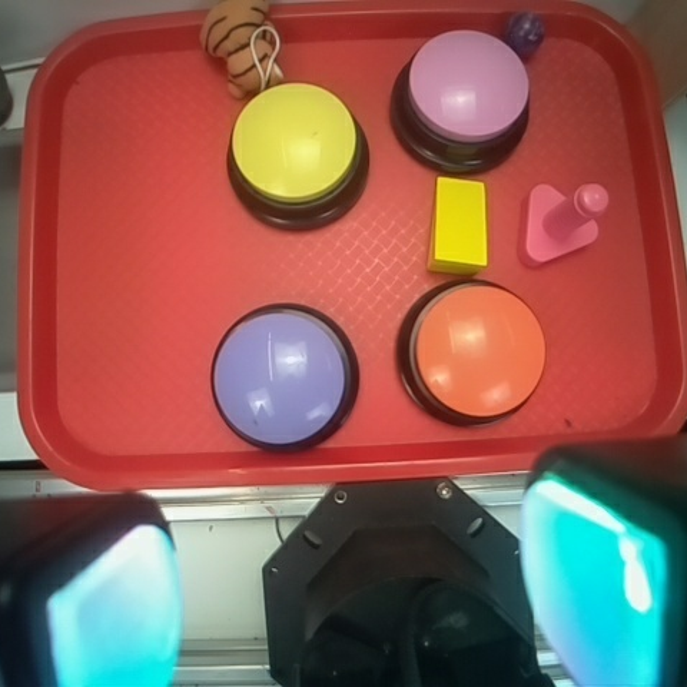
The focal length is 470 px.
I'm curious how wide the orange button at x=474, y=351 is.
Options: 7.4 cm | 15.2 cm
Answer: 7.4 cm
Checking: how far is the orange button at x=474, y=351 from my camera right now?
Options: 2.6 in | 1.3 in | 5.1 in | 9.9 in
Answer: 9.9 in
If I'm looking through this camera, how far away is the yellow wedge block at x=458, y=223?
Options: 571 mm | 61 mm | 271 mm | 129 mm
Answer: 271 mm
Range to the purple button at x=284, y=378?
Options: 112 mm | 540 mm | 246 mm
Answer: 246 mm
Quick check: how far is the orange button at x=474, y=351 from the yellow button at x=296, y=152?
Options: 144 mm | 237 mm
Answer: 144 mm
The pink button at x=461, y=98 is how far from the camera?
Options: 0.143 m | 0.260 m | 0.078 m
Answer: 0.260 m
